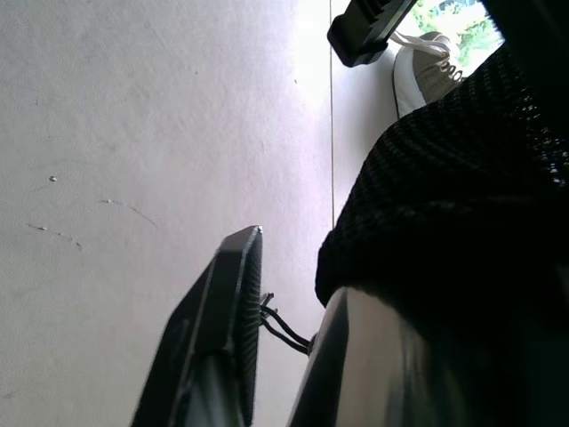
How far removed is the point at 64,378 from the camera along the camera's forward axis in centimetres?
12.7

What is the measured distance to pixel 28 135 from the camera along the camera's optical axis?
0.429 ft

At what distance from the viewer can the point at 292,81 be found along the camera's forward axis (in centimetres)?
28.8

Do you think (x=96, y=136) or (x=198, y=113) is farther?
(x=198, y=113)

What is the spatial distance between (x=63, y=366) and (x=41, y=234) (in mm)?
49

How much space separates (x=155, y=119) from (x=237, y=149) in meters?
0.058

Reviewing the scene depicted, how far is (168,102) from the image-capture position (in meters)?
0.185

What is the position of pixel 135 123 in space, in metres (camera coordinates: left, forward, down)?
(0.069, 0.168, -0.044)

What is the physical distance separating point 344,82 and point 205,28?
0.188 meters

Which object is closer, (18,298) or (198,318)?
(198,318)

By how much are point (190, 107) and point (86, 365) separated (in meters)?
0.136

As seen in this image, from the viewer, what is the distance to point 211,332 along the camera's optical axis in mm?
61

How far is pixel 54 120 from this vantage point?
0.139m

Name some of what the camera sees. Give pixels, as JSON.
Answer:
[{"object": "shiny metal cup", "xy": [373, 365]}]

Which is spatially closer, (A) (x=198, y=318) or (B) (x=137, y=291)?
(A) (x=198, y=318)

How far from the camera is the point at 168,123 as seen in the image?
0.602 feet

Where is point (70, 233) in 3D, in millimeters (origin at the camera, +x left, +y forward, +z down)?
(81, 137, 7)

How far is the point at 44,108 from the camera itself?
0.449ft
